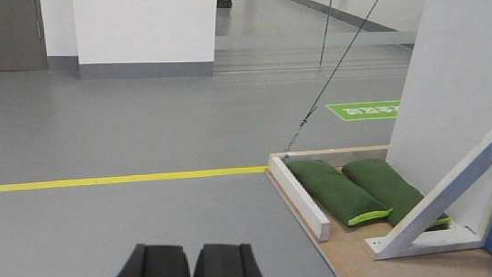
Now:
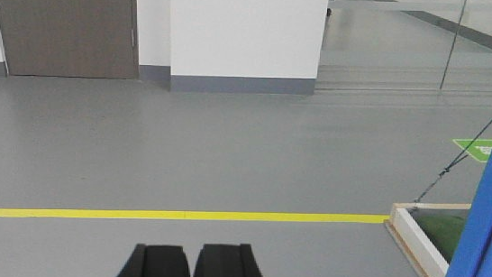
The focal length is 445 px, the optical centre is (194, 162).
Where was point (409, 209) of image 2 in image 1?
[281, 157]
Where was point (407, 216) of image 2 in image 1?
[280, 163]
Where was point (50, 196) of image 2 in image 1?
out of view
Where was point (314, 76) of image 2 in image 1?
[212, 59]
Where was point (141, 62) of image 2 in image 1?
[49, 54]
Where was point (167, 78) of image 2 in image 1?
[76, 67]
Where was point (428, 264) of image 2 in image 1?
[294, 196]
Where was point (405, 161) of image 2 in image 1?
[286, 125]
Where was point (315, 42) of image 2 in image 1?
[210, 29]
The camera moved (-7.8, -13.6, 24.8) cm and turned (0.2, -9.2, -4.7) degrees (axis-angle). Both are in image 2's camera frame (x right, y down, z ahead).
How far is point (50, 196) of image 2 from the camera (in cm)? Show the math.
Match in image 1: out of view, so can't triangulate
Estimated depth ≈ 177.2 cm
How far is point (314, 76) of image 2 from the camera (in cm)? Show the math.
Match in image 1: (212, 59)
Lens distortion: small
Corrected for the turn = (212, 59) rotated by (-0.2, 9.2, 4.7) degrees = (293, 63)
Shift in x = 293 − 314 = -21 px
Pixels from centre = 293 − 194 = 99 px
Depth = (focal length × move right − pixels from centre × move ahead) ÷ shift = (445 × (-7.8) − 99 × 24.8) ÷ (-21) = (-3471 − 2455.2) ÷ (-21) = -5926.2 ÷ (-21) = 282.2 cm
